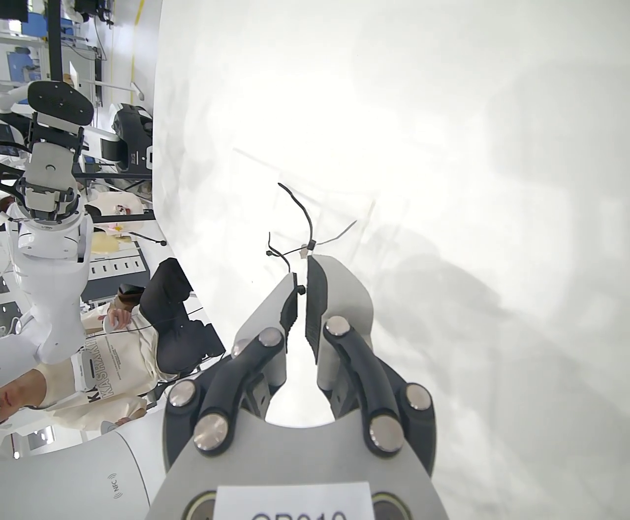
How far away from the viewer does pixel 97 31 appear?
8.381 ft

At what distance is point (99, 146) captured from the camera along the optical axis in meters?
1.59

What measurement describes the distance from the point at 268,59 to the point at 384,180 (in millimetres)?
145

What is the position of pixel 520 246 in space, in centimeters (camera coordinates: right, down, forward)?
(9.3, -0.7, 9.9)

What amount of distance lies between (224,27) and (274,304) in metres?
0.28

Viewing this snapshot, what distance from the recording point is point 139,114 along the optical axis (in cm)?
169.4

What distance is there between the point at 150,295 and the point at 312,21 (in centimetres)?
97.5

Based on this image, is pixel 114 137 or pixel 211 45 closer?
pixel 211 45

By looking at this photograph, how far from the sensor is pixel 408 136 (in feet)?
0.40

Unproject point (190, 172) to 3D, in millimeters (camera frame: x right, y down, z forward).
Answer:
(-163, -122, 322)

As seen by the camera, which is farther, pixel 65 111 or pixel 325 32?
pixel 65 111

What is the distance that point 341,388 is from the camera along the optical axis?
77 mm

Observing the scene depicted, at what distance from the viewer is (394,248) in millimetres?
141

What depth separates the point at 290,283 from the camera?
0.11m

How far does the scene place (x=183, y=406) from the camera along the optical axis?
0.06m

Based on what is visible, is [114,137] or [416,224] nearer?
[416,224]

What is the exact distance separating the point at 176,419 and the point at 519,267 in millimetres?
140
